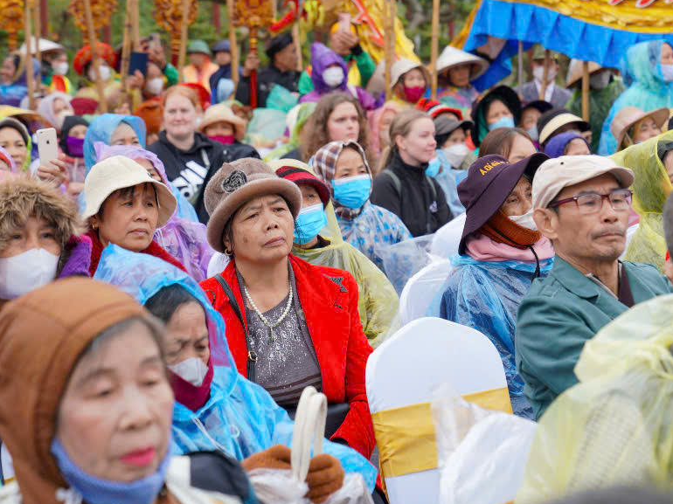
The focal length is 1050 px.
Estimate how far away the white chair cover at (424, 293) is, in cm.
418.4
